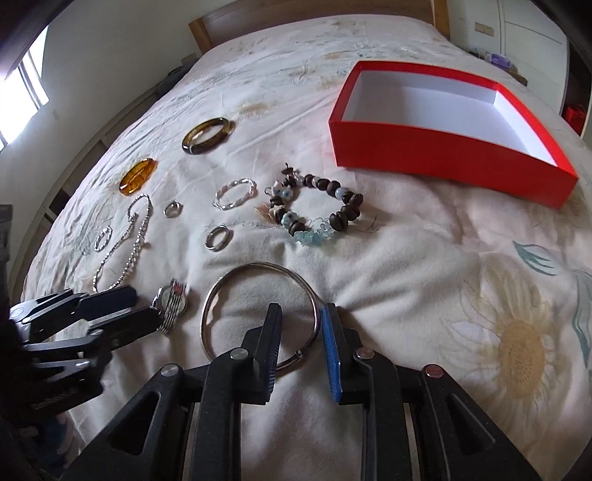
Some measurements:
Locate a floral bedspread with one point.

426,259

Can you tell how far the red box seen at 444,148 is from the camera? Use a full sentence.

The red box seen at 444,148 appears at a camera distance of 10.9 centimetres.

